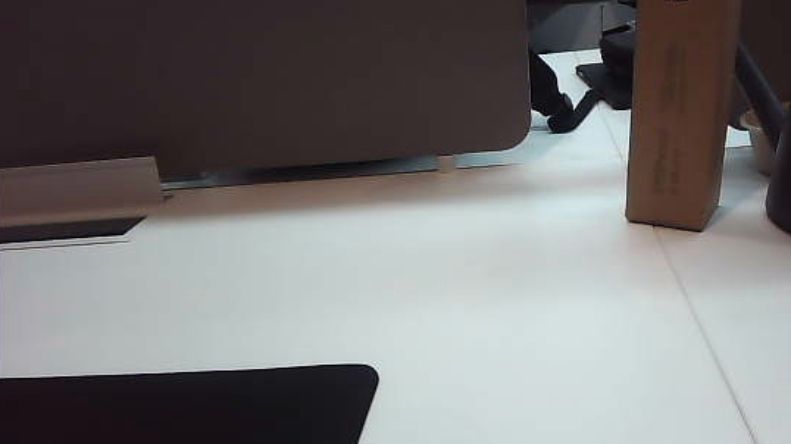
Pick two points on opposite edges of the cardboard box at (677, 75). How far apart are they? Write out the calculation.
Actual size ≈ 7.7 cm
Edge pixels: (632, 73), (733, 79)
Size in pixels = √((733 − 632)² + (79 − 73)²) = 101 px
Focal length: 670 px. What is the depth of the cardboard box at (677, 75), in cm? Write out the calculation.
Depth = focal length × actual size / size in pixels = 670 × 7.7 / 101 = 51.1 cm
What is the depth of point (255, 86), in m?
0.732
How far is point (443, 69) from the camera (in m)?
0.714
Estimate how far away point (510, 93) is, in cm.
72.3
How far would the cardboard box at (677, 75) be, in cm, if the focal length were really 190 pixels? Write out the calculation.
Depth = focal length × actual size / size in pixels = 190 × 7.7 / 101 = 14.5 cm
